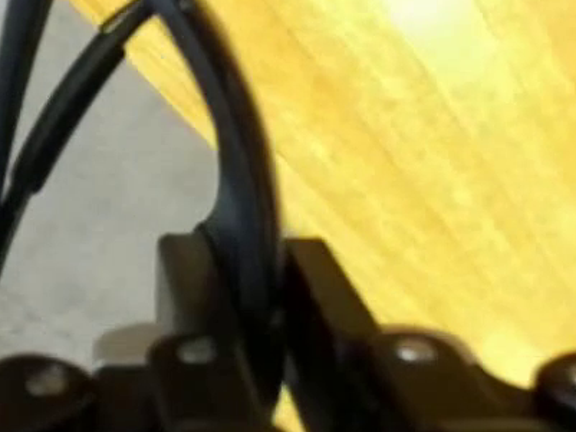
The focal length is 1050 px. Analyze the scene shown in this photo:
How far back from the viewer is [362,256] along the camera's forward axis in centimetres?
235.6

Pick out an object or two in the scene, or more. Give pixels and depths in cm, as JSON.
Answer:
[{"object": "shades", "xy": [236, 128], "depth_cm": 14.4}]

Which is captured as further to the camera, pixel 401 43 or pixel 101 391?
pixel 401 43

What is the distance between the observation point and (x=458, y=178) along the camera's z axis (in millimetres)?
2399

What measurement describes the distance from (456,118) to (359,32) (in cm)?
43.8

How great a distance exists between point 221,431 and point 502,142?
2.36 m

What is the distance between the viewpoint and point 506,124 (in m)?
2.38

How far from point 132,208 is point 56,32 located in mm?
116

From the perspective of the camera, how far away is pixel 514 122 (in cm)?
239.1

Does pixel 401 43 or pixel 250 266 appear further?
pixel 401 43

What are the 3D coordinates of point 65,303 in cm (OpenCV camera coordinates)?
(-10.9, 4.4, 51.0)

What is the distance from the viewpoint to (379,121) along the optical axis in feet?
6.83

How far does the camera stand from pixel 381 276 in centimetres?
245.4

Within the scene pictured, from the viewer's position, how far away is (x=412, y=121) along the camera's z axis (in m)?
2.15

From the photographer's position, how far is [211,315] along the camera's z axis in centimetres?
14.1

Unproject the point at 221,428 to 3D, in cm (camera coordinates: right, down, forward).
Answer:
(-0.7, 2.1, 10.6)

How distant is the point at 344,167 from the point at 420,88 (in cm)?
20.3
